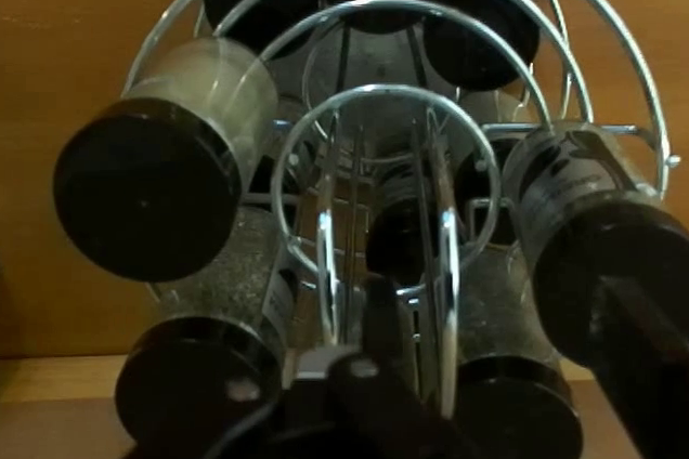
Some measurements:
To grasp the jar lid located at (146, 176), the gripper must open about 4.4 cm.
